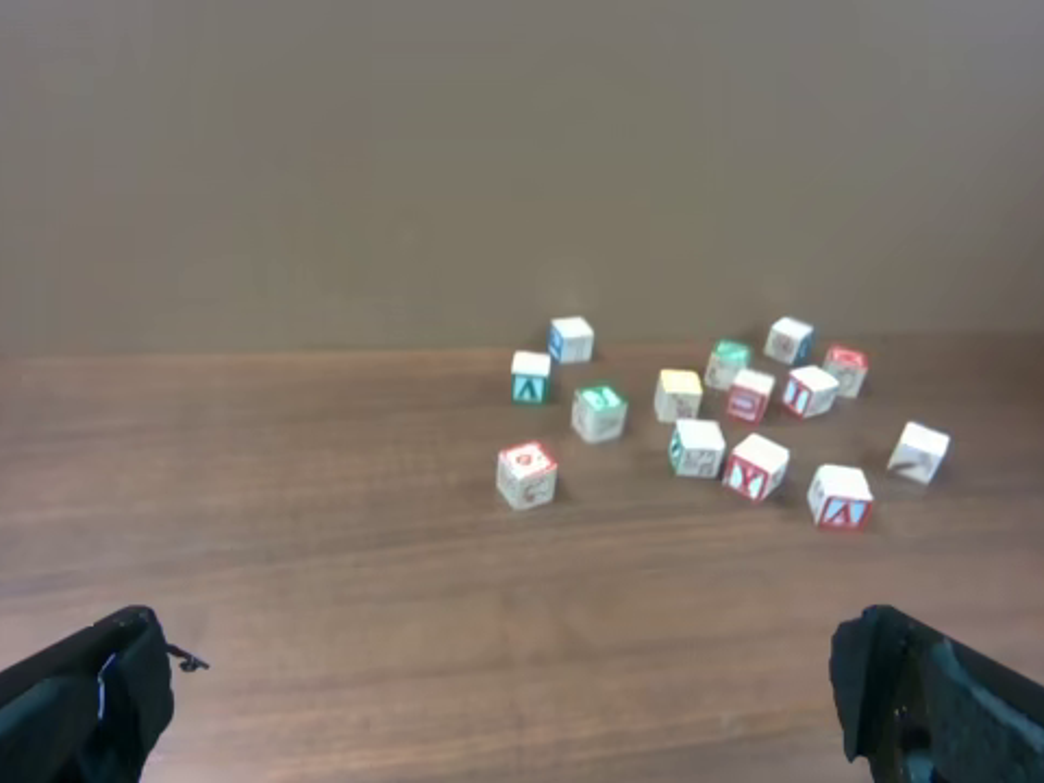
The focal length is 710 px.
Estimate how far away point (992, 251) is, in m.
0.69
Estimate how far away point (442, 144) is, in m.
0.55
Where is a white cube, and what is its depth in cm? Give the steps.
Position in the image: (697, 442)
Opposite edges: (697, 420), (697, 477)
Span in pixels = 477 - 420 = 57 px
Real span ≈ 4.1 cm
Depth = focal length · real span / span in pixels = 710 · 4.1 / 57 = 51.1 cm
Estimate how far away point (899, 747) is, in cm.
8.4
